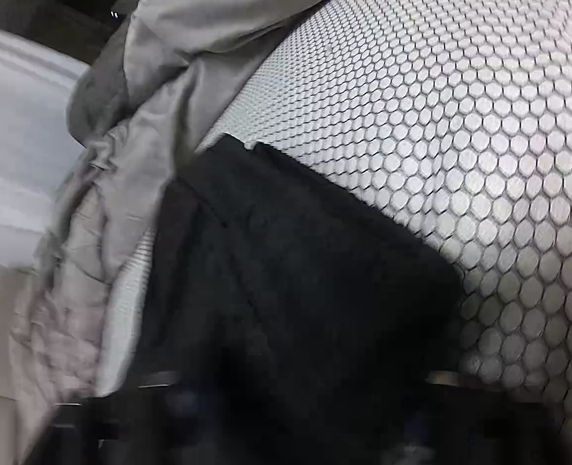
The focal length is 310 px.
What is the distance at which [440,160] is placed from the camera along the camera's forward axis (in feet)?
0.391

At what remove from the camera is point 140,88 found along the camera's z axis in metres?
0.426

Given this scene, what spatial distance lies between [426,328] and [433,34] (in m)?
0.163

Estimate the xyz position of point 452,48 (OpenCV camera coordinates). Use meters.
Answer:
(0.089, -0.101, 0.127)

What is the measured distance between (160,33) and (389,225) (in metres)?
0.405

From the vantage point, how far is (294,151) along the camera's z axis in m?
0.215

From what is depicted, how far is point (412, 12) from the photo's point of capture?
0.161 m

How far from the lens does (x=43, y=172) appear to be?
4.439ft

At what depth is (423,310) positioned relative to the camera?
100 mm

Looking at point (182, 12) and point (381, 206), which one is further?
point (182, 12)

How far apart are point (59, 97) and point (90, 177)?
1.077m

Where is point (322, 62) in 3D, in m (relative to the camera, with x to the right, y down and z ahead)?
(0.029, -0.143, 0.228)

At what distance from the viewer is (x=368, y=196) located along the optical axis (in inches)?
5.90

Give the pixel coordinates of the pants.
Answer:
[314, 279]

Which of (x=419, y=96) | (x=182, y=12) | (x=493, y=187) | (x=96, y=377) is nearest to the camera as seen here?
(x=493, y=187)

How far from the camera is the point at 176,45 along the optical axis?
0.344 m

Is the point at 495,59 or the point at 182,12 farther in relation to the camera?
the point at 182,12

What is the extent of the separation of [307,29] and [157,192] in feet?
1.071
